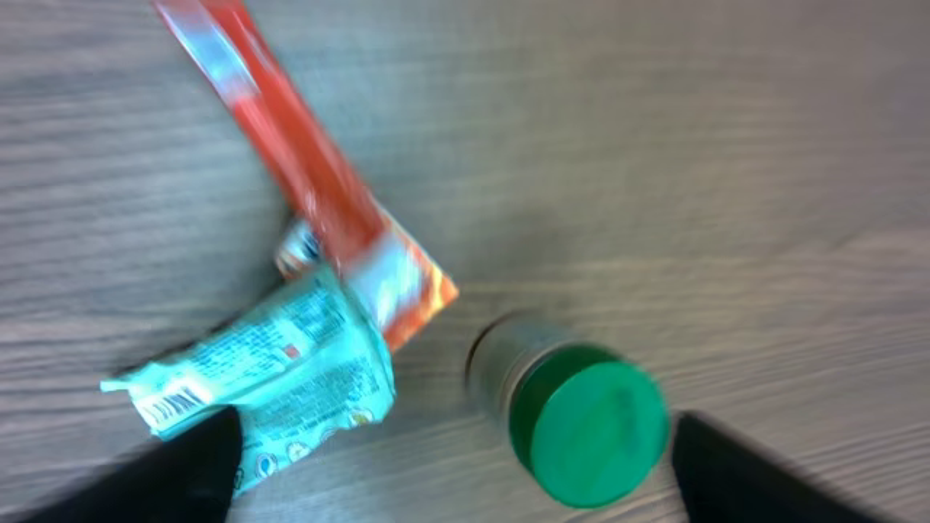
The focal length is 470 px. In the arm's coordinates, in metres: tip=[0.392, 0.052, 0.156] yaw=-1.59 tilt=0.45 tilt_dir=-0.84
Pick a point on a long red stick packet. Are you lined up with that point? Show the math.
Long red stick packet: at (404, 289)
Spot straight below the gripper: (370, 303)
Gap right in the picture ≈ 0.017 m
Gap up in the picture ≈ 0.003 m
Picture right, in the arm's axes = (cos(yaw), sin(yaw)) = (cos(-1.59), sin(-1.59)) = (-0.019, -1.000)
Picture up, in the arm's axes = (-sin(yaw), cos(yaw)) = (1.000, -0.019)
Move = gap right × picture right + gap up × picture up = 0.017 × (-0.019, -1.000) + 0.003 × (1.000, -0.019) = (0.003, -0.017) m
Goal = tip + move = (0.392, 0.052) + (0.003, -0.017) = (0.395, 0.035) m
Length of the move = √(0.003² + (-0.017)²) = 0.017 m
Lined up (within 0.02 m)? 0.017 < 0.02, so yes
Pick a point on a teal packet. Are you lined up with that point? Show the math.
Teal packet: at (295, 363)
Spot straight below the gripper: (370, 303)
Gap right in the picture ≈ -0.033 m
Gap up in the picture ≈ -0.024 m
Picture right, in the arm's axes = (cos(yaw), sin(yaw)) = (cos(-1.59), sin(-1.59)) = (-0.019, -1.000)
Picture up, in the arm's axes = (-sin(yaw), cos(yaw)) = (1.000, -0.019)
Move = gap right × picture right + gap up × picture up = -0.033 × (-0.019, -1.000) + (-0.024) × (1.000, -0.019) = (-0.023, 0.033) m
Goal = tip + move = (0.392, 0.052) + (-0.023, 0.033) = (0.369, 0.085) m
Length of the move = √((-0.023)² + 0.033²) = 0.040 m
Lined up (within 0.02 m)? 0.040 ≥ 0.02, so no
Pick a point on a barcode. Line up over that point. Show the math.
Barcode: at (176, 404)
Spot straight below the gripper: (370, 303)
Gap right in the picture ≈ -0.082 m
Gap up in the picture ≈ -0.041 m
Picture right, in the arm's axes = (cos(yaw), sin(yaw)) = (cos(-1.59), sin(-1.59)) = (-0.019, -1.000)
Picture up, in the arm's axes = (-sin(yaw), cos(yaw)) = (1.000, -0.019)
Move = gap right × picture right + gap up × picture up = -0.082 × (-0.019, -1.000) + (-0.041) × (1.000, -0.019) = (-0.039, 0.083) m
Goal = tip + move = (0.392, 0.052) + (-0.039, 0.083) = (0.353, 0.135) m
Length of the move = √((-0.039)² + 0.083²) = 0.092 m
Lined up before the move (within 0.02 m)? 0.092 ≥ 0.02, so no
